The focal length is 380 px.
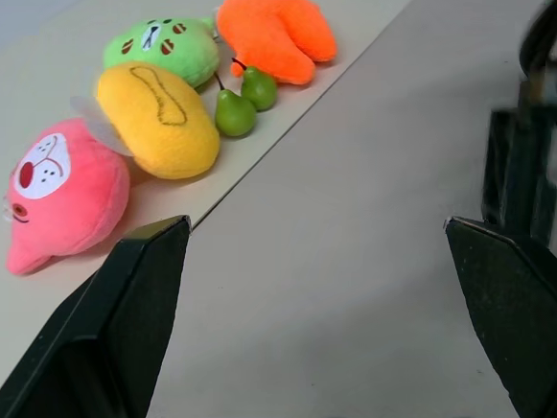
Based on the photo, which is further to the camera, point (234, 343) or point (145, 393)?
point (234, 343)

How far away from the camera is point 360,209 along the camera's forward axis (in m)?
0.22

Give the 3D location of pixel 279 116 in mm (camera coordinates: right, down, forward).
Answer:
(1, -66, 270)

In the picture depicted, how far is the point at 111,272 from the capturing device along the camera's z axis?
0.226 feet

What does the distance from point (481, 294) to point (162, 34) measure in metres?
0.27

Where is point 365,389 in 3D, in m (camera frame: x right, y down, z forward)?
(0.039, 0.080, 0.166)

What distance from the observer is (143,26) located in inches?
11.03

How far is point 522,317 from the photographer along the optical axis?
71mm

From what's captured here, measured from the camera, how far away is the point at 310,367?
175mm

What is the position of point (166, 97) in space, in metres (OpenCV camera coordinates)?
(-0.069, -0.069, 0.232)

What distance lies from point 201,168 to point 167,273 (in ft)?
0.51

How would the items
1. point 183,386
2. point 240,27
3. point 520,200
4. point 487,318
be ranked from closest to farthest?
1. point 487,318
2. point 520,200
3. point 183,386
4. point 240,27

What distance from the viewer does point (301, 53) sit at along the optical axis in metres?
0.27

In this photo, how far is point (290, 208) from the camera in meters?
0.23

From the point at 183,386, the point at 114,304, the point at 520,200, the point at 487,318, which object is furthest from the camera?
the point at 183,386

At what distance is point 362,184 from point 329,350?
9.9cm

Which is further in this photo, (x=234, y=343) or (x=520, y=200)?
(x=234, y=343)

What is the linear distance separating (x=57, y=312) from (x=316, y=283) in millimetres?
147

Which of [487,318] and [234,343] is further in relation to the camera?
[234,343]

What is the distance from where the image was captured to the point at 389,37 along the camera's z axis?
0.984 feet

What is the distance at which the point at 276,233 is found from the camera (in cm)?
21.8

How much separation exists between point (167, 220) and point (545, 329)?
0.275ft
